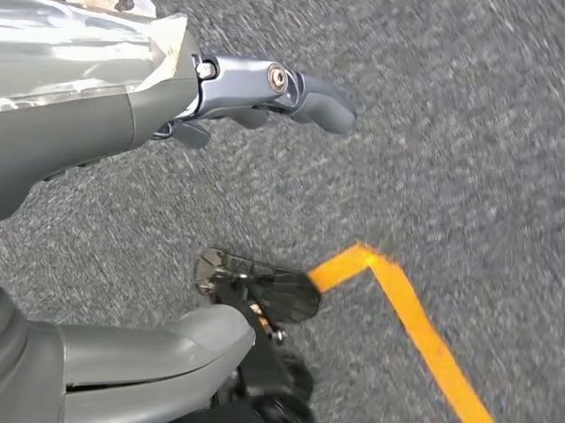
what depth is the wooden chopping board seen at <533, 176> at not in frame
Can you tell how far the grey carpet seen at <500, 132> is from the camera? 13.9 inches
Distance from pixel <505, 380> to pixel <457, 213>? 7.0 inches
